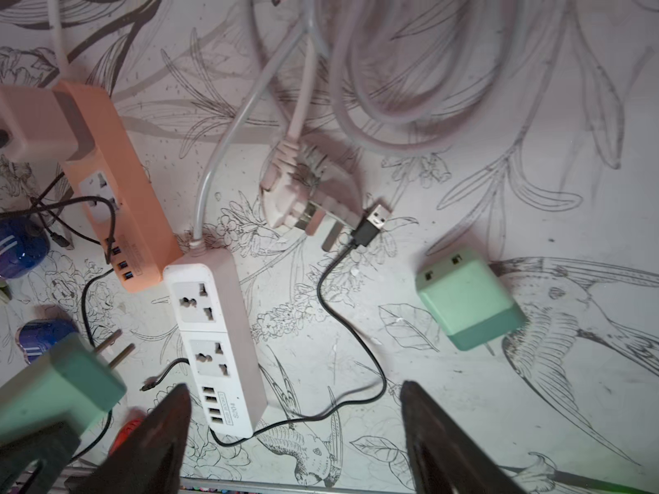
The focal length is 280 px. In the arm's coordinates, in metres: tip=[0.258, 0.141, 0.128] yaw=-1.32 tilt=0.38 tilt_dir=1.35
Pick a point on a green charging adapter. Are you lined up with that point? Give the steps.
Green charging adapter: at (468, 301)
Spot straight below the gripper: (352, 267)
Gap right in the picture ≈ 0.070 m
Gap up in the picture ≈ 0.000 m
Picture right, in the arm's axes = (cos(yaw), sin(yaw)) = (cos(-1.32), sin(-1.32)) = (0.248, -0.969)
Picture up, in the arm's axes = (-sin(yaw), cos(yaw)) = (0.969, 0.248)
Move = gap right * picture right + gap up * picture up = 0.070 * (0.248, -0.969) + 0.000 * (0.969, 0.248) = (0.017, -0.068) m
Target = tip + move = (0.258, 0.141) + (0.017, -0.068) = (0.275, 0.073) m
Distance to move = sqrt(0.017^2 + (-0.068)^2) = 0.070 m
Lined up (within 0.02 m)? 0.070 >= 0.02, so no
